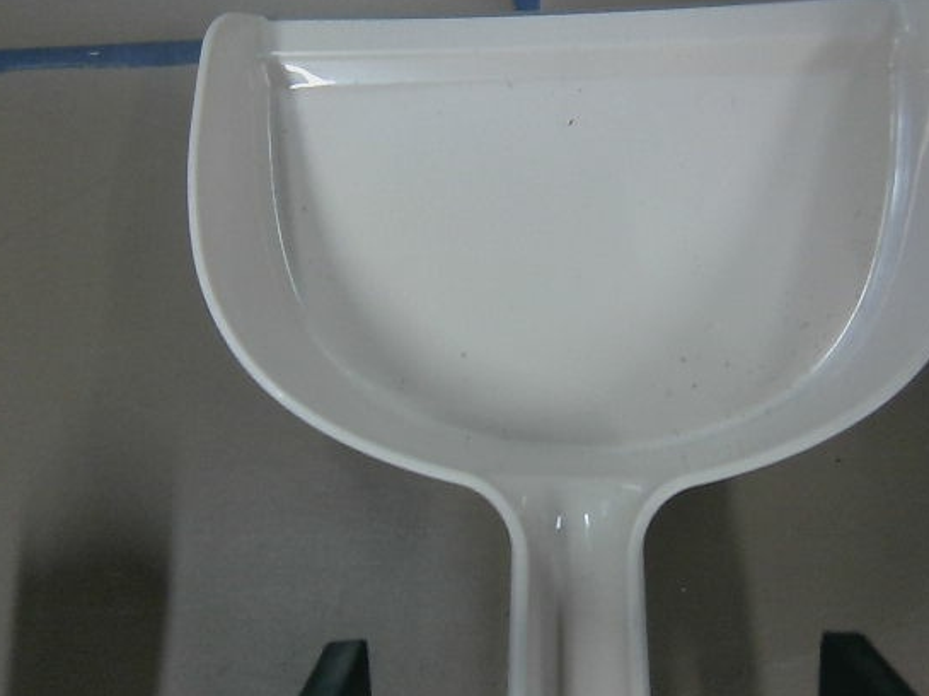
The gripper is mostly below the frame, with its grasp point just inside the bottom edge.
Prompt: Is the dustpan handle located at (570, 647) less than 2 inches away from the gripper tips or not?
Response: Yes.

